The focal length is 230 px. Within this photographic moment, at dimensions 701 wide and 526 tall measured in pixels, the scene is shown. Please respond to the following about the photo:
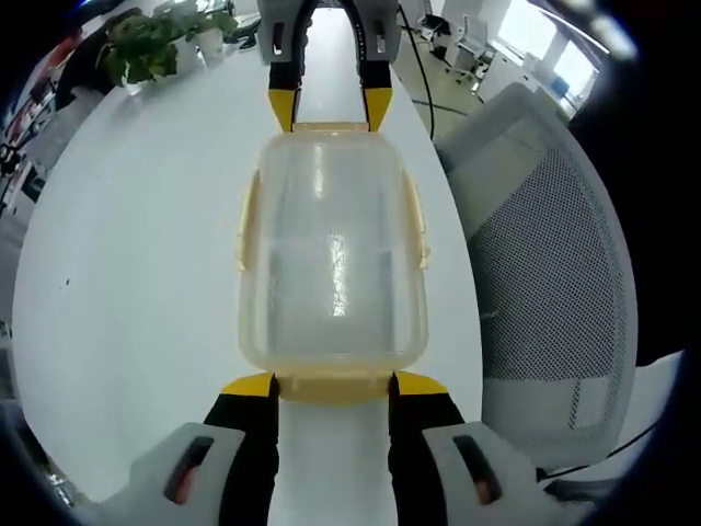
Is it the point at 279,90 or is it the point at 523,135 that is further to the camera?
the point at 523,135

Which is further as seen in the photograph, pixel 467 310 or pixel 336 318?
pixel 467 310

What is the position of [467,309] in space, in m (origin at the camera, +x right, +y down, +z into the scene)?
(0.130, 0.046, 0.218)

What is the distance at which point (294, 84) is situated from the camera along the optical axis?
132 millimetres

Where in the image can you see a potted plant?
(153, 44)

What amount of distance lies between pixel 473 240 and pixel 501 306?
95 millimetres

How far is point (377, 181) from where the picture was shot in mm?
207

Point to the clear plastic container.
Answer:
(332,263)

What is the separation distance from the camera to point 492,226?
249 mm

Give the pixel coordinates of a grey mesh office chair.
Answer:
(548, 274)

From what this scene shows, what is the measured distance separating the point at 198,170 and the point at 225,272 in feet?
0.507

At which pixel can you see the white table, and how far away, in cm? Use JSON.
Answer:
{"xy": [144, 274], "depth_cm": 19.3}

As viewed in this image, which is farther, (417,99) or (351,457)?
(417,99)

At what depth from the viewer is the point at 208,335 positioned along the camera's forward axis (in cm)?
18.5

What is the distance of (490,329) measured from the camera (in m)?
0.235

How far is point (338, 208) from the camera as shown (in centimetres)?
19.7

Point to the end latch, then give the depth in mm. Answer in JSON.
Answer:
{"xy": [334, 392], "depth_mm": 110}

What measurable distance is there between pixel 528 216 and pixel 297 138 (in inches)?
10.31

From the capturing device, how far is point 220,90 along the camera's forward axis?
0.311 metres

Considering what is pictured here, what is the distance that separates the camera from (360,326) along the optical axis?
16.9 cm

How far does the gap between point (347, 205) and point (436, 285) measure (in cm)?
11.9

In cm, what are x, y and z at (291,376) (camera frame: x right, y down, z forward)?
(-2.6, 5.5, 10.6)
